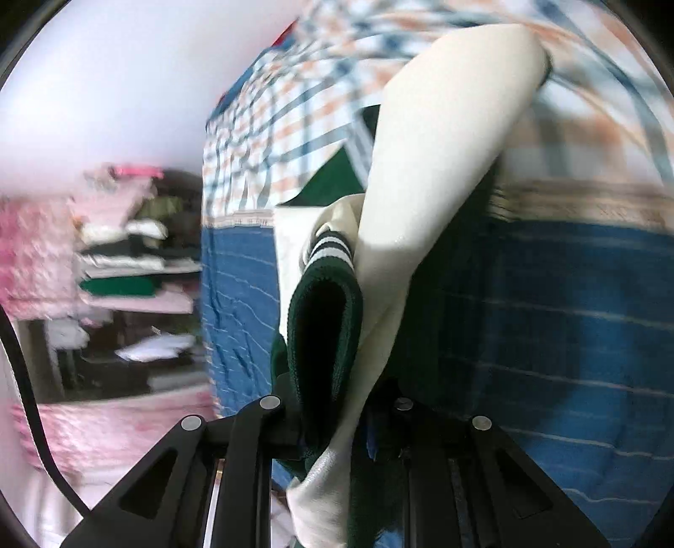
The estimated depth of point (136, 135) from the camera is 96.8 cm.
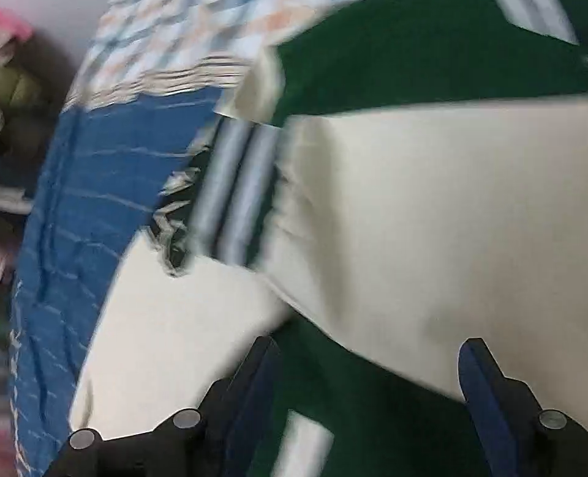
The estimated depth of point (94, 3) from the camera is 104.1 cm.
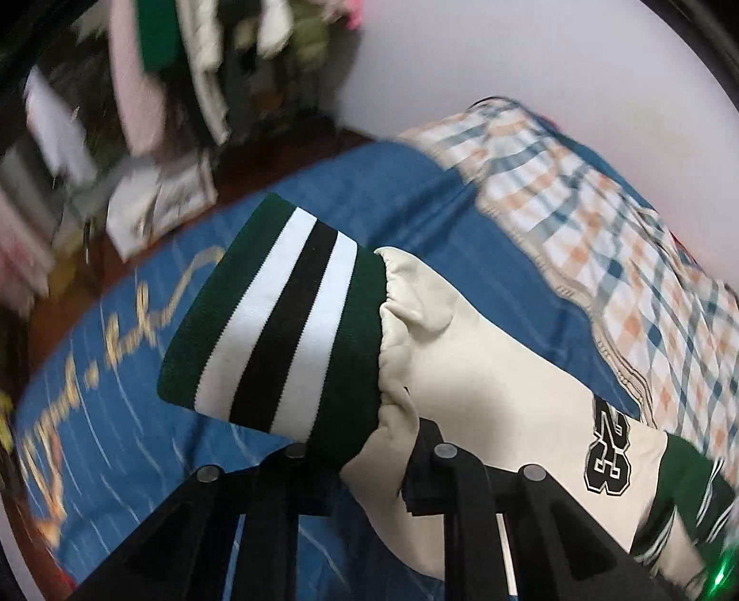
The estimated depth of point (263, 332) from the camera is 7.7 cm.
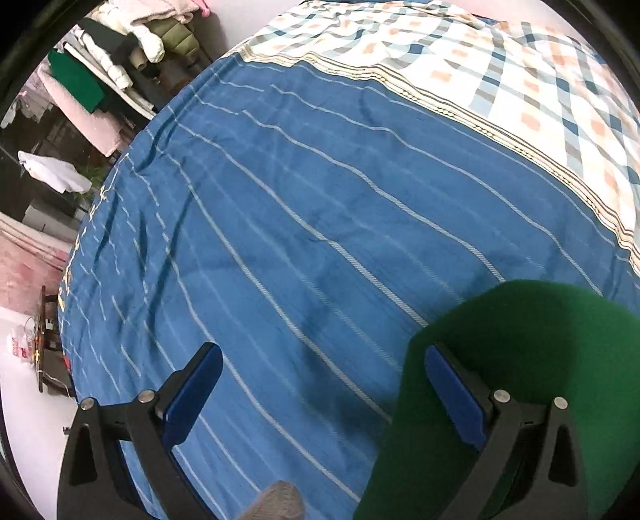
The estimated depth of point (292, 252) from the camera is 19.3 cm.
